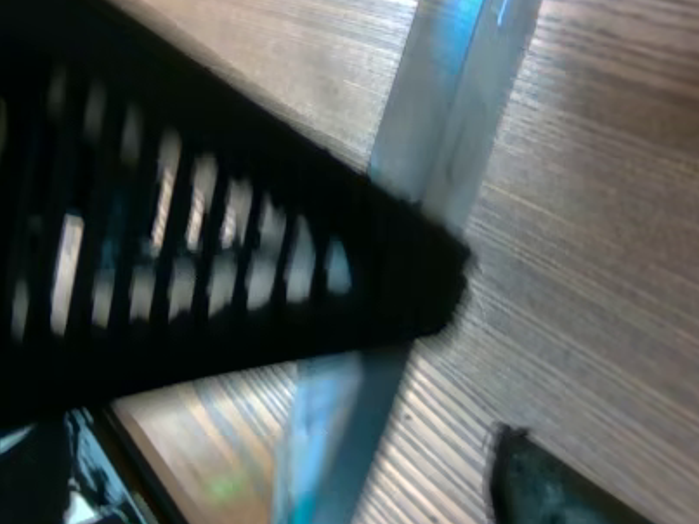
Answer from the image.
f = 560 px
### Guess how far point column 18, row 254 is from the lens. Roughly is fine. Reply in plain English.
0.06 metres, roughly.

### Point column 77, row 309 and point column 554, row 233: which is further from the camera? Reply in plain English.
That's point column 554, row 233.

### What distance is there between point column 462, row 507 and point column 264, row 486? Roughly is fine. Reply in plain English.
About 0.13 metres, straight-line.

